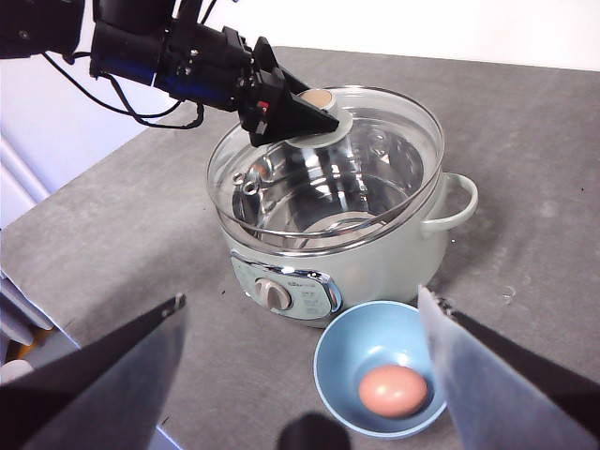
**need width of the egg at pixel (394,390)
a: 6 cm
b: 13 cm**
a

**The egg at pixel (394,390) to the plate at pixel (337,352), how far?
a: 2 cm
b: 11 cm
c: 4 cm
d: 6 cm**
d

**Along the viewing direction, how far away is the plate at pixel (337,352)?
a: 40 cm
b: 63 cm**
a

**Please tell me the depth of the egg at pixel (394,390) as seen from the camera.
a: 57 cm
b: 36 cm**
b

